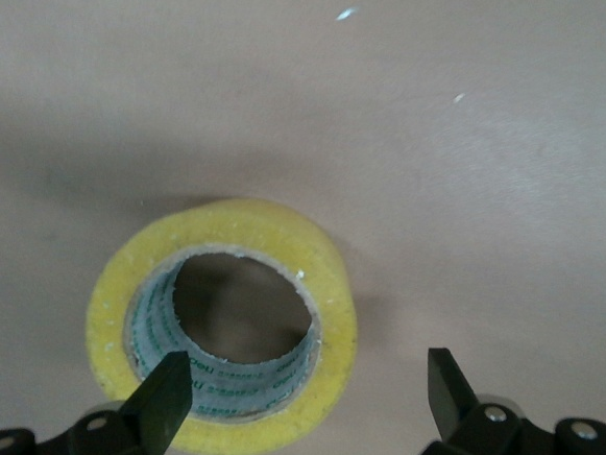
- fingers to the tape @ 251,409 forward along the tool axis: 1.3cm
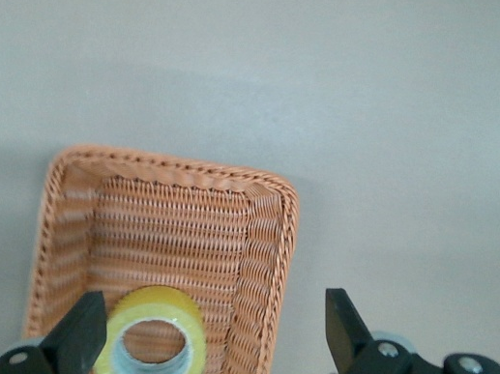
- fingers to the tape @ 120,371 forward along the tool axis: 20.2cm
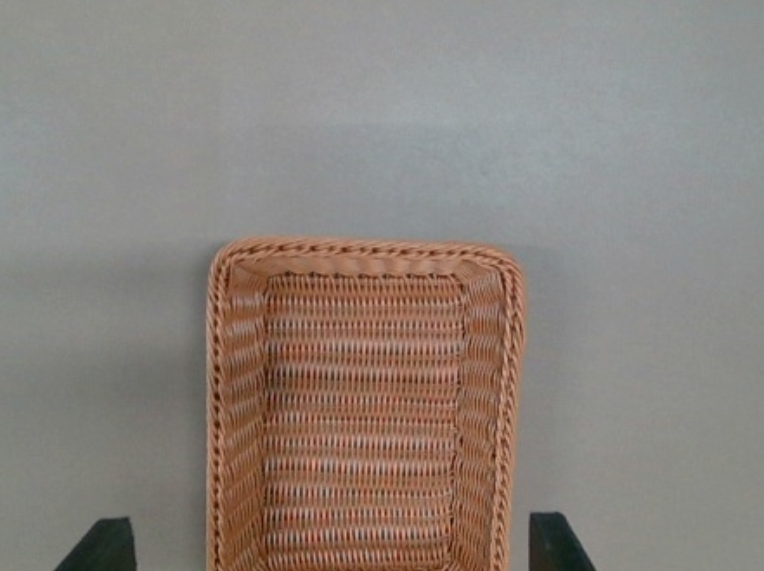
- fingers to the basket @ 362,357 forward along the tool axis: 41.1cm
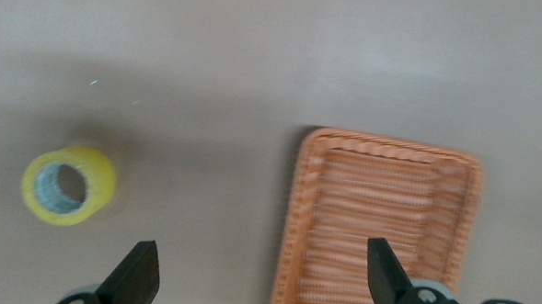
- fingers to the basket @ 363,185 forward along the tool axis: 35.7cm
